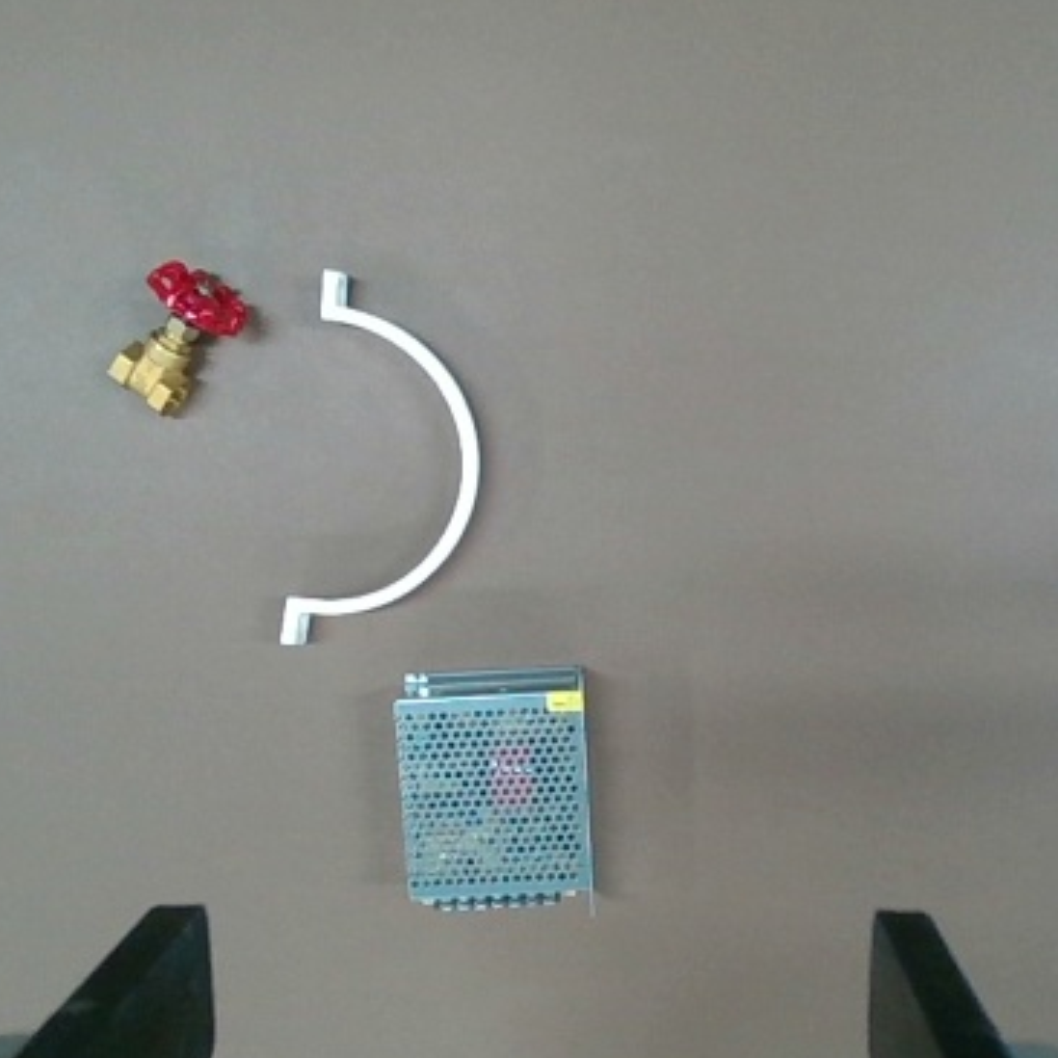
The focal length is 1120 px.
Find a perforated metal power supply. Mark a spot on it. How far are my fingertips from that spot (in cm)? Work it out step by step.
Where the fingertips would meet: pixel (540, 970), depth ≈ 16.4 cm
Perforated metal power supply: pixel (489, 738), depth ≈ 58.7 cm
Forward = object depth − fingertip depth = 58.7 − 16.4 = 42.3 cm
Right of the fingertips ≈ -5.3 cm
Down from the fingertips ≈ 3.8 cm
Straight-line distance = √(forward² + right² + down²) = √(42.3² + (-5.3)² + 3.8²) = 42.8 cm
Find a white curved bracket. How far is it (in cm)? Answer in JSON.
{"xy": [333, 302], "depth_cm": 57.8}
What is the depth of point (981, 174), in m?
0.604
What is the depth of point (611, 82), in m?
0.594
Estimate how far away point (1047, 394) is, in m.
0.616
